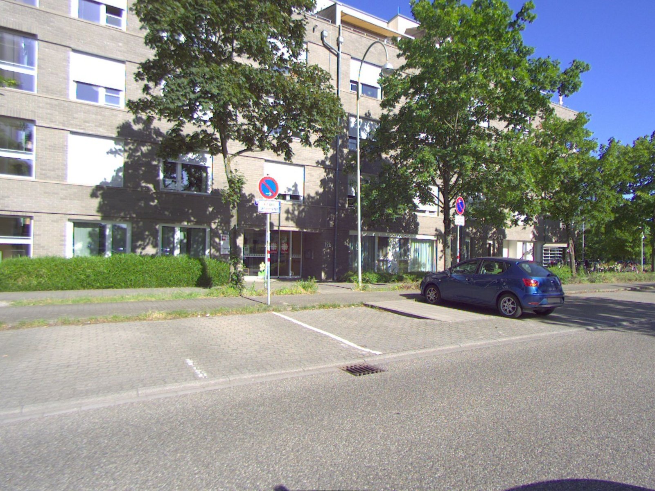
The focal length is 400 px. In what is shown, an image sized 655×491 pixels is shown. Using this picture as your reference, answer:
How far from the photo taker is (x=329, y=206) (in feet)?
65.5

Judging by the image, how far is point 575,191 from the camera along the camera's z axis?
19268 mm

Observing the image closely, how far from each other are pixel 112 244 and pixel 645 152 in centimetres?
2881

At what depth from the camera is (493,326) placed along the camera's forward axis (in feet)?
26.9

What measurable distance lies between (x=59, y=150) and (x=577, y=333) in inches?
650

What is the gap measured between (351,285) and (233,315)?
6.26 metres

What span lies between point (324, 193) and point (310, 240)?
2.49m

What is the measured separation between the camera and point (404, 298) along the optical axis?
11554 mm

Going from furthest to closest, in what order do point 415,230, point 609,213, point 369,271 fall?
1. point 609,213
2. point 415,230
3. point 369,271

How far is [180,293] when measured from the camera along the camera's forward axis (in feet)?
35.7

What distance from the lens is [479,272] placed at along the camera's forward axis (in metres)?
10.5

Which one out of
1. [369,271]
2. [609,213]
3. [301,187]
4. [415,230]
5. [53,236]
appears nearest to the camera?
[53,236]

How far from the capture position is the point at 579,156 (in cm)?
1986

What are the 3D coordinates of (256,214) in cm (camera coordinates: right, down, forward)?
(-318, -134, 1818)

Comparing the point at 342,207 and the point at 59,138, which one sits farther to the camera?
the point at 342,207

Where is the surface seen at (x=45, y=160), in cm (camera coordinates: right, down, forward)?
(-986, -286, 1416)

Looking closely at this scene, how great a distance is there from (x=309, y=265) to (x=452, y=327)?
13.2 m

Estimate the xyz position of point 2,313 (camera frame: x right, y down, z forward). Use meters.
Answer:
(-6.10, 1.22, 7.59)

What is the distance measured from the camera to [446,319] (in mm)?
8624

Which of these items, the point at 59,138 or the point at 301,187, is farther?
the point at 301,187

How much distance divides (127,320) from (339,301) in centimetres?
520

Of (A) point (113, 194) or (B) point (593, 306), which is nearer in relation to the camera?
(B) point (593, 306)

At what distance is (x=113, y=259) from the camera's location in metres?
12.5
